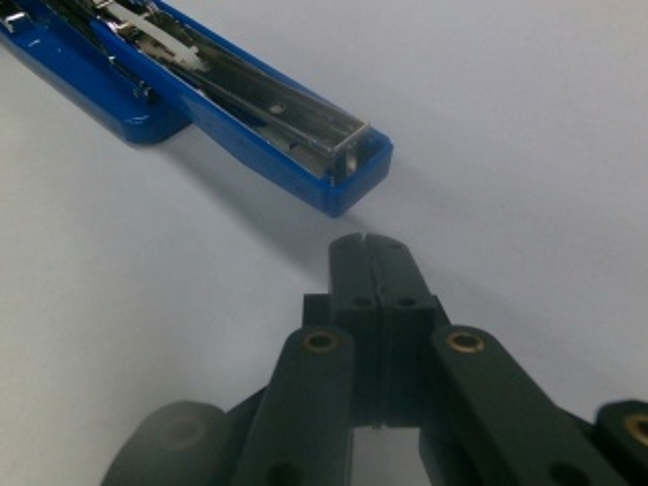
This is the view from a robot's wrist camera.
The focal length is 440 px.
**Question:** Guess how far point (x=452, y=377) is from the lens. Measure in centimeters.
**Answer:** about 6.2 centimeters

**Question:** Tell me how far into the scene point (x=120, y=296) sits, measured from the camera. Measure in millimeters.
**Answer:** about 128 millimeters

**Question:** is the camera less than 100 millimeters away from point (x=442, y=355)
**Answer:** yes

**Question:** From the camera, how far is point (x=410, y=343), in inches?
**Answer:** about 3.0 inches

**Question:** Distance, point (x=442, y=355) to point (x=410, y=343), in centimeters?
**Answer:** about 1.1 centimeters

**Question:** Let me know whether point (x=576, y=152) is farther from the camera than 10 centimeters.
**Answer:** yes

